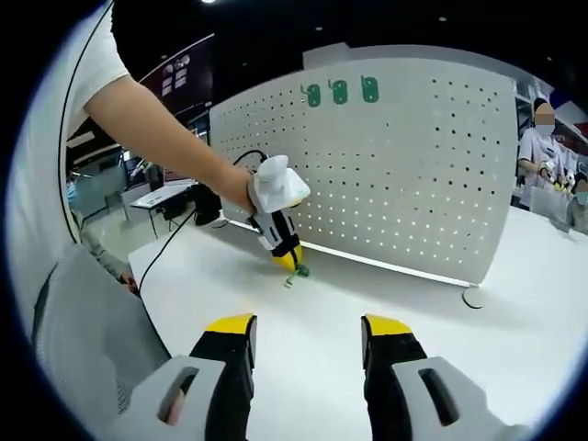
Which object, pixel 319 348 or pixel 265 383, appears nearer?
pixel 265 383

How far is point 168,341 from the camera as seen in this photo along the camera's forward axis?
0.201 metres

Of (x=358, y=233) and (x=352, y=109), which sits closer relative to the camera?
(x=352, y=109)

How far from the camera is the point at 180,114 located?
1.897 ft

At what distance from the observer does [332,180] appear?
1.128ft

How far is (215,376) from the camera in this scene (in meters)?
0.049

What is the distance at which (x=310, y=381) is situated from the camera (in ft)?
0.550

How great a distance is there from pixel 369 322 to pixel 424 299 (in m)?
0.239

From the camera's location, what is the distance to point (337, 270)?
1.173ft

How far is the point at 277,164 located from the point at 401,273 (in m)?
0.288

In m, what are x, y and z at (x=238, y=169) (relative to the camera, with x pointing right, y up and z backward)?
(-0.107, 0.091, -0.289)

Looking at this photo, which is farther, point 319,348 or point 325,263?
point 325,263

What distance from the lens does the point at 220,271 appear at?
1.213ft

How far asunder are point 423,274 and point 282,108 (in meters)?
0.418

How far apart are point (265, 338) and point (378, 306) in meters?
0.172

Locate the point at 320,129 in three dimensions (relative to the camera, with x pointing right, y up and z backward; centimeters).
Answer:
(2.6, 17.3, -31.4)

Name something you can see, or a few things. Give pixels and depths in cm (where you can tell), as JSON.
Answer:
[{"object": "black cable", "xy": [168, 241]}, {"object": "table", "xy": [303, 367], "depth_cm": 18.6}, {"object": "mounting plate", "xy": [404, 175], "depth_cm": 26.6}, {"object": "green hook", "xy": [299, 272], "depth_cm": 35.3}]

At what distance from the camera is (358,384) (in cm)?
15.8
